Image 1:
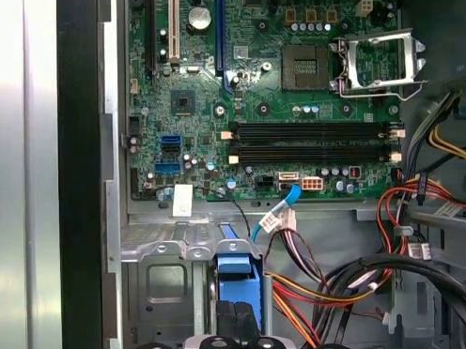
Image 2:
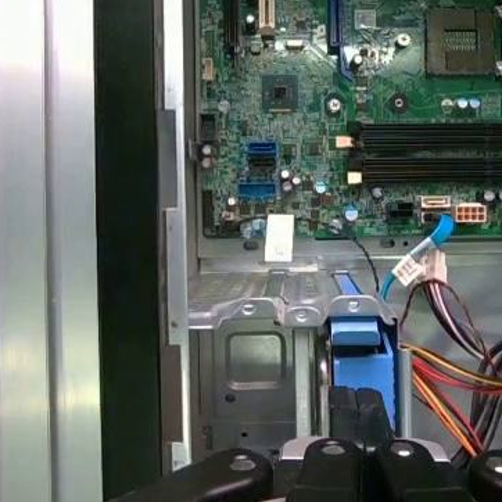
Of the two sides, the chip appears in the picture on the right.
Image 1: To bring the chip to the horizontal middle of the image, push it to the left.
